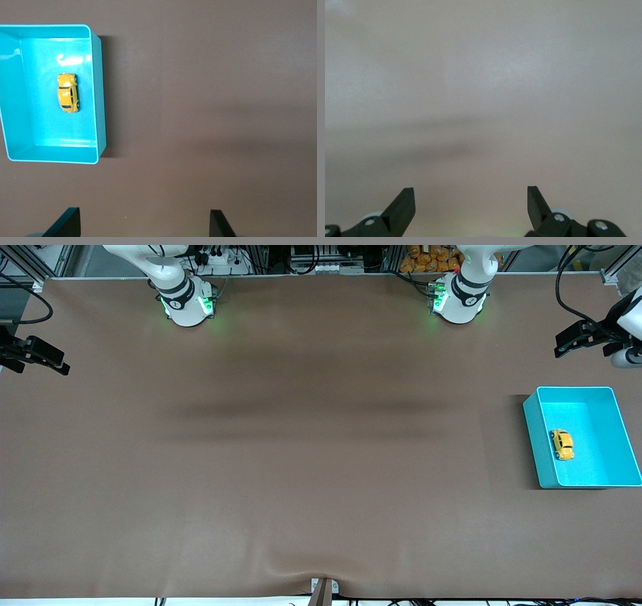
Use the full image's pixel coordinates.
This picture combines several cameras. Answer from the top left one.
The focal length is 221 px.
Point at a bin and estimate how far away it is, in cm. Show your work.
Position in the image: (11, 108)
Edge pixels: (42, 25), (49, 162)
Apparent span = √((49 - 42)² + (162 - 25)²) = 137 px
Physical span ≈ 32.4 cm
Depth = focal length · physical span / apparent span = 221 · 32.4 / 137 = 52.3 cm
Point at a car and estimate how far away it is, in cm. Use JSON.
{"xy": [68, 93], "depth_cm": 57.6}
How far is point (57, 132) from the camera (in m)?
0.644
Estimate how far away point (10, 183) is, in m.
0.697
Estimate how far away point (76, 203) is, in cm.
70.2
